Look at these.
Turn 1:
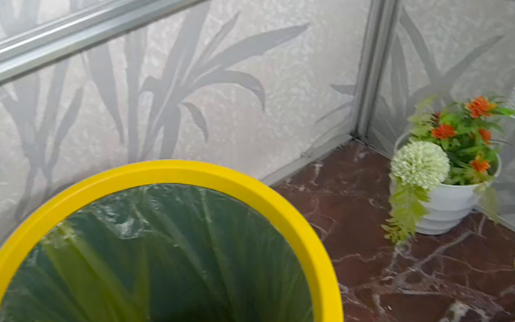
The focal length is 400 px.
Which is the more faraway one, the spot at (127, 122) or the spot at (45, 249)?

The spot at (127, 122).

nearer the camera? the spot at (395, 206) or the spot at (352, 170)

The spot at (395, 206).

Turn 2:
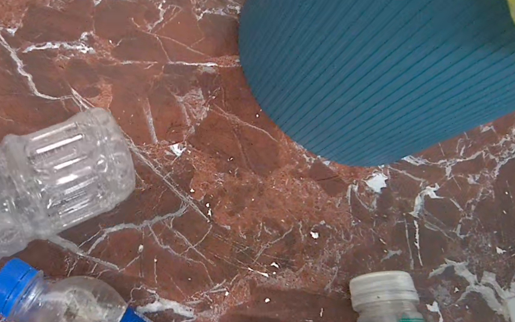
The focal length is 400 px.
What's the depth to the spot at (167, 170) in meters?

0.298 m.

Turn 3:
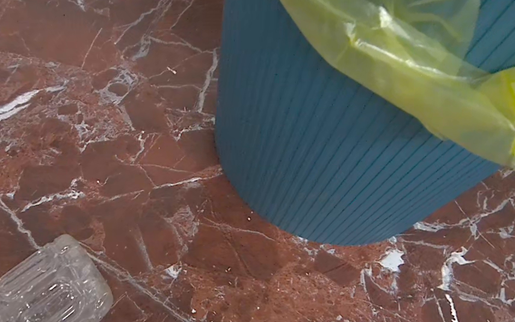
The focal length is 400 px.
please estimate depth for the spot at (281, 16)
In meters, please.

0.205 m.

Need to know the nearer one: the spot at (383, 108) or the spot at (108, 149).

The spot at (383, 108).

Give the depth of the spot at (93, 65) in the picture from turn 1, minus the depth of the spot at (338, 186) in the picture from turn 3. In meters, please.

0.224 m.

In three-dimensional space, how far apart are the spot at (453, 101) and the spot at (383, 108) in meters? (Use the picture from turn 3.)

0.043 m.

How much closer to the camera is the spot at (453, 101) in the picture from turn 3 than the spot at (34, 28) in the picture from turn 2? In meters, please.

0.120 m.

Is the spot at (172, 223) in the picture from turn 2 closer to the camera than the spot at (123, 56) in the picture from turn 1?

Yes.

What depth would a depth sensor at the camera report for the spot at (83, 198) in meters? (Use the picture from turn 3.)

0.321 m.

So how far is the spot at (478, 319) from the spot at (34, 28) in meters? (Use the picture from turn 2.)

0.412 m.

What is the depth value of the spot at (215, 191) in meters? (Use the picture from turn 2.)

0.310 m.

